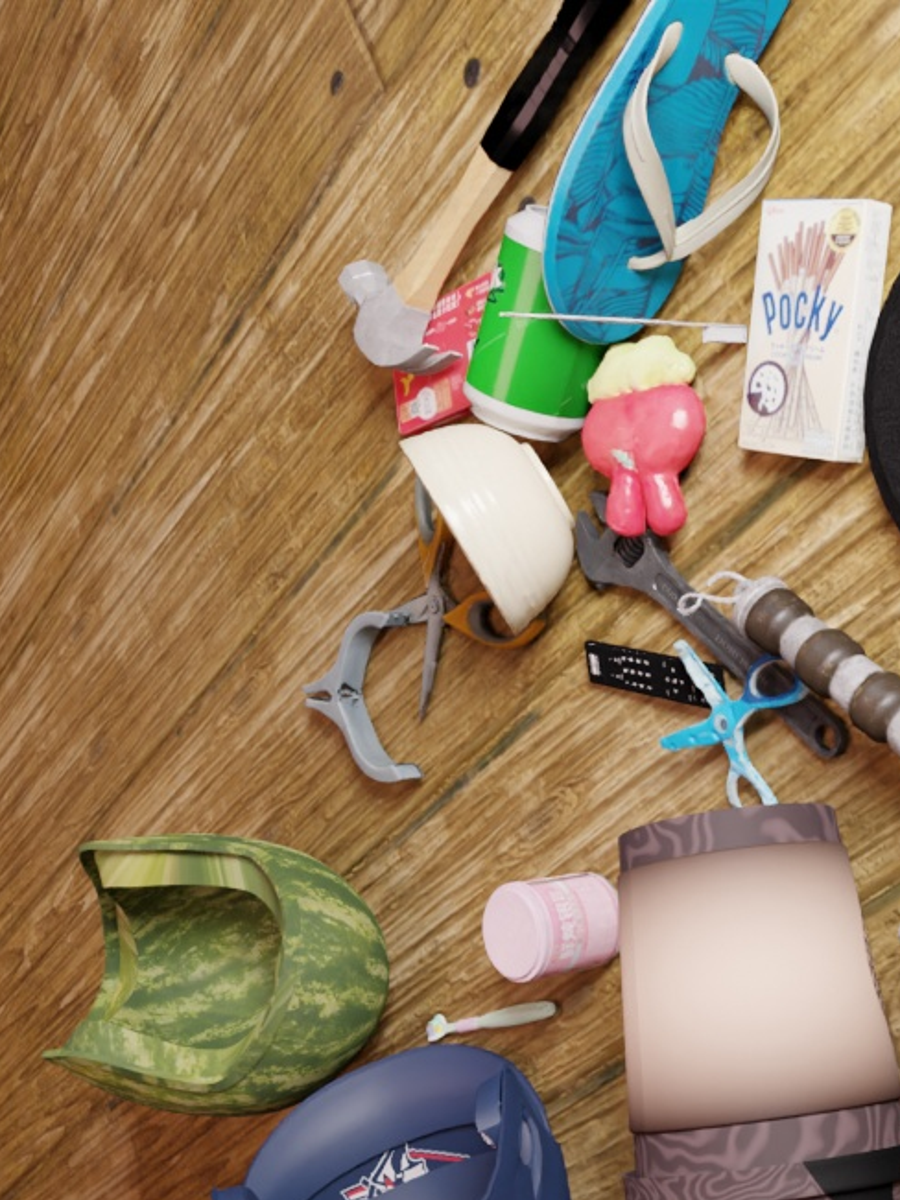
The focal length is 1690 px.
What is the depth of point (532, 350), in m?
1.084
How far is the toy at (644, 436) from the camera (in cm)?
109.1
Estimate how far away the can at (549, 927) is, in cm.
115.3
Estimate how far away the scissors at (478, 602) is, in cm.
127.8
